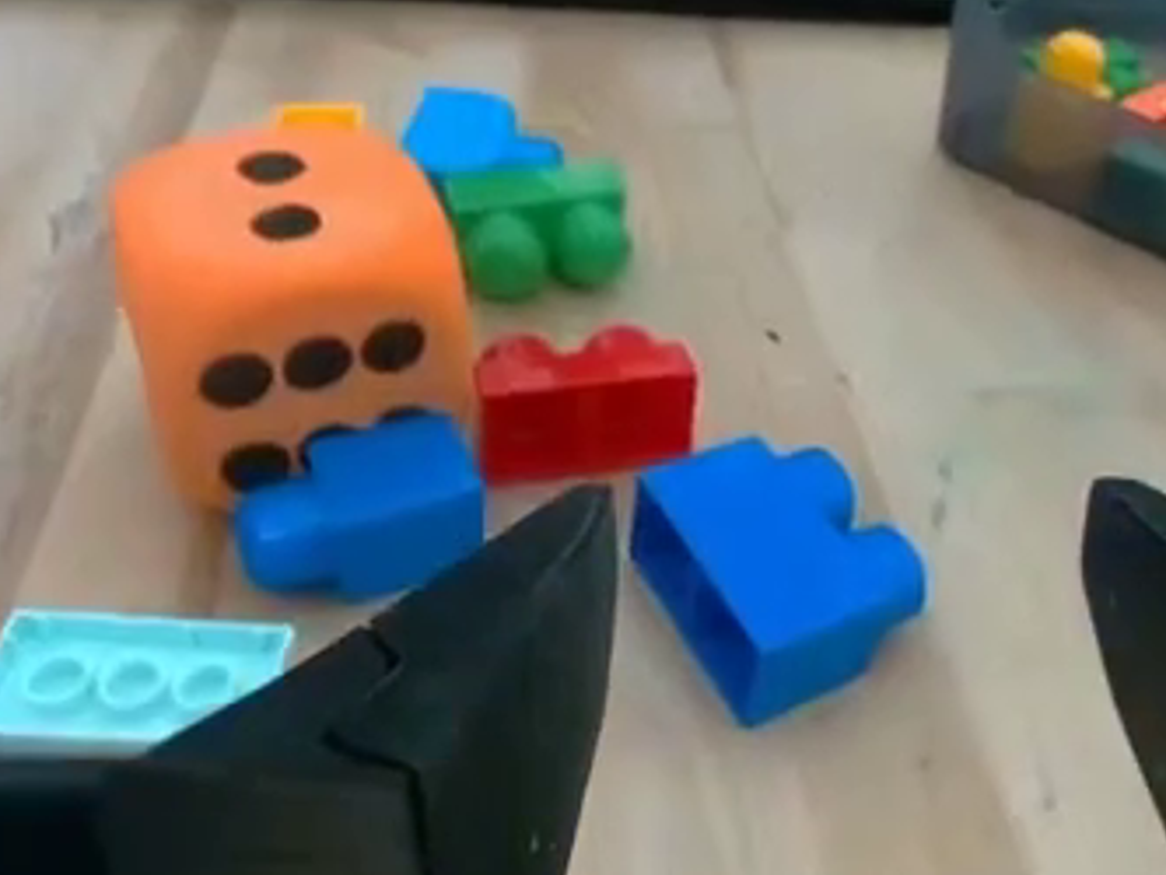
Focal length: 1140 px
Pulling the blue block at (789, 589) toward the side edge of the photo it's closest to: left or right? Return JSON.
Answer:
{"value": "right"}
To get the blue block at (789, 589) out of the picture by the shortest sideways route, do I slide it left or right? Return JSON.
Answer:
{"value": "right"}
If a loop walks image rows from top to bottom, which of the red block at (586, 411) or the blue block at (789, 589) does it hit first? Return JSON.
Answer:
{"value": "the red block"}
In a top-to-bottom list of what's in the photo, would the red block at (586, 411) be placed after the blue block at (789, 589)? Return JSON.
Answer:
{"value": "no"}
